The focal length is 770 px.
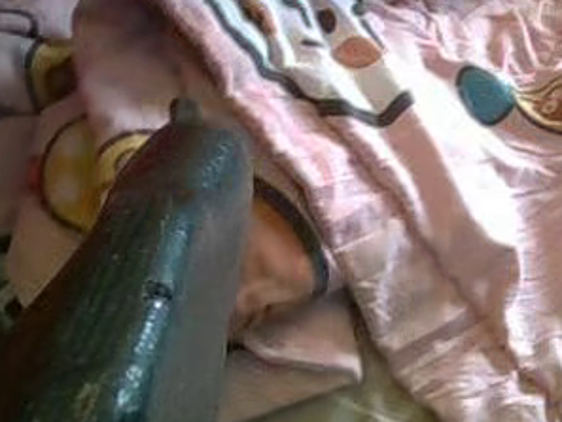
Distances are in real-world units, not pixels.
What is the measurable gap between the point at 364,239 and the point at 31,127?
0.672 ft

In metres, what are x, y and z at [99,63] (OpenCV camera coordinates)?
(-0.102, -0.083, 0.430)

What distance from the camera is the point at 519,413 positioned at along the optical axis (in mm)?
390

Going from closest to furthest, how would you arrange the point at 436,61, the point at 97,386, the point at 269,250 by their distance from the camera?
the point at 97,386, the point at 269,250, the point at 436,61

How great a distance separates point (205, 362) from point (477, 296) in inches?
14.64

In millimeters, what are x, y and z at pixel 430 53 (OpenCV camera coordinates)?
(113, -120, 569)

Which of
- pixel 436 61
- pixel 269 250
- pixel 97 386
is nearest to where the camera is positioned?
pixel 97 386

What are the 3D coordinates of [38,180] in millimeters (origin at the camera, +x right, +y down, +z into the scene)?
(-130, -17, 423)

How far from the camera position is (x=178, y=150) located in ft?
0.31

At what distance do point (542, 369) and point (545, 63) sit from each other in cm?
30.1

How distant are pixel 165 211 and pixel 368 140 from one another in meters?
0.37

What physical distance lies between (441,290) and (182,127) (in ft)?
1.14

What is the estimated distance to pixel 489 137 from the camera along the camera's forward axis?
0.52m

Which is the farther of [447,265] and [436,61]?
[436,61]

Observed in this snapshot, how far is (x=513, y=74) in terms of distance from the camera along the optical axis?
599 mm

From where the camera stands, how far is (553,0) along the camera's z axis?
0.67 m

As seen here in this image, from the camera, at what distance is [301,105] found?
0.44 meters

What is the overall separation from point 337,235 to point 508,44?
30.3 centimetres

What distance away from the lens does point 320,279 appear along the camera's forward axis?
1.353ft

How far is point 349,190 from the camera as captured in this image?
426 millimetres

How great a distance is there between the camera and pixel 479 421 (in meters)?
0.39

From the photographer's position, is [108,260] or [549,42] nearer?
[108,260]
